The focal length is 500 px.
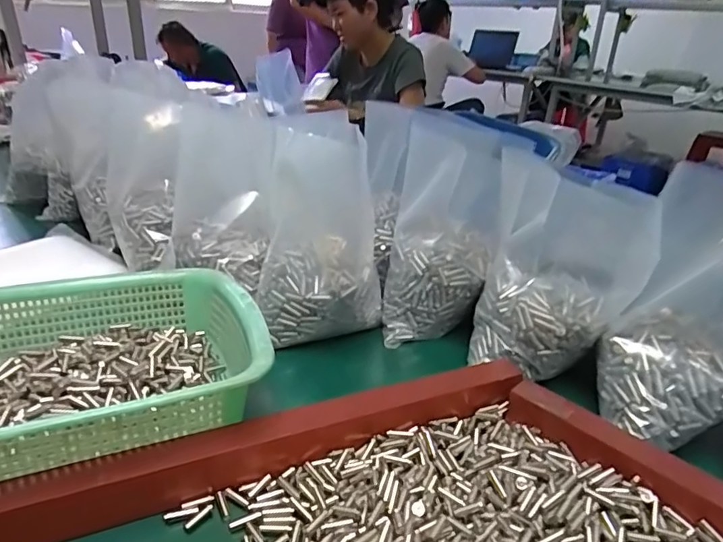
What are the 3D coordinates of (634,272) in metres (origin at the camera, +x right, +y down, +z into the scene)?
(0.224, 0.001, 0.414)

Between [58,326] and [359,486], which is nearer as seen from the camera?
[359,486]

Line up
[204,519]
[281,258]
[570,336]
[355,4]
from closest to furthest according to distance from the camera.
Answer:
[204,519]
[570,336]
[281,258]
[355,4]

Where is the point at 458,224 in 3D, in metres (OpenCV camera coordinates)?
(0.108, -0.052, 0.562)

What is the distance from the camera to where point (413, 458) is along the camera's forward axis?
38.0cm

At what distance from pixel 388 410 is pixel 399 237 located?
0.739ft

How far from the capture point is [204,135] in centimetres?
57.0

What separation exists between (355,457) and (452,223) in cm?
28.2

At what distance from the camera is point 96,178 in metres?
0.706

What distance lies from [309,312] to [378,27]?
1264 millimetres

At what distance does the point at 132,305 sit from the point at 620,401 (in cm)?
44.9

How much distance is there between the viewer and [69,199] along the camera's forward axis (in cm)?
76.6

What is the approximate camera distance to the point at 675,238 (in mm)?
407

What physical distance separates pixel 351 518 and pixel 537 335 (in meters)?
0.232

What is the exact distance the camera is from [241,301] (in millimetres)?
451

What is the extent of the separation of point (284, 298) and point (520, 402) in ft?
0.780

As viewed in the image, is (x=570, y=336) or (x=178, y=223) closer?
(x=570, y=336)

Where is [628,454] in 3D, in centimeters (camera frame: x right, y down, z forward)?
(19.5, 13.4, 37.0)

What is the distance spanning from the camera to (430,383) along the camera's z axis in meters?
0.420

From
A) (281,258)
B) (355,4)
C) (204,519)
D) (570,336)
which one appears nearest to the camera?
(204,519)

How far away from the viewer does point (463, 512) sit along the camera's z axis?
33.2 cm

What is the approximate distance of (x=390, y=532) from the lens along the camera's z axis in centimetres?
31.2

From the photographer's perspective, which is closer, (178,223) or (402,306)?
(402,306)
